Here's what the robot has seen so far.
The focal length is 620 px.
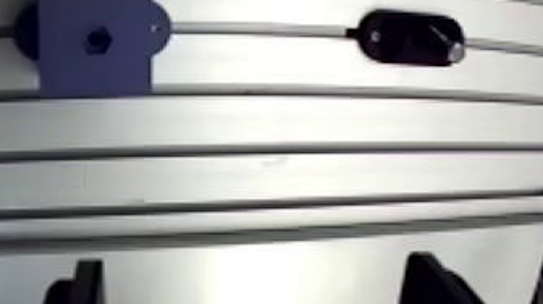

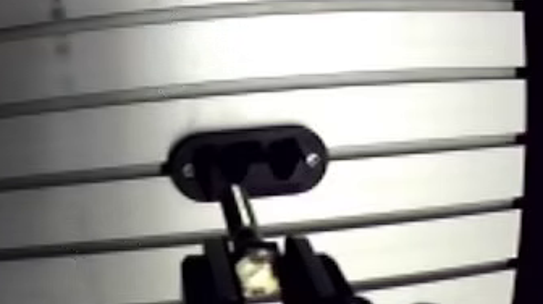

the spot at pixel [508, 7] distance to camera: 44 cm.
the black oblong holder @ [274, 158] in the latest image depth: 40 cm.
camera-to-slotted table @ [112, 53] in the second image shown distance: 38 cm.
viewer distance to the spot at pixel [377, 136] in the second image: 43 cm.
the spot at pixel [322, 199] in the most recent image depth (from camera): 43 cm.
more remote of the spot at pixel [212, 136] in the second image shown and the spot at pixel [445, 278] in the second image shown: The spot at pixel [445, 278] in the second image shown.
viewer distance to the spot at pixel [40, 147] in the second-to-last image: 46 cm.
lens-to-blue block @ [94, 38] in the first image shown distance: 39 cm.
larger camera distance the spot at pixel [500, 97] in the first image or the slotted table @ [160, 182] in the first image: The spot at pixel [500, 97] in the first image.
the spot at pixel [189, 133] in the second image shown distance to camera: 40 cm.
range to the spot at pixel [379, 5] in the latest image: 42 cm.
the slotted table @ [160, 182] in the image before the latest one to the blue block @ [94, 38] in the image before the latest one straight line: 15 cm.
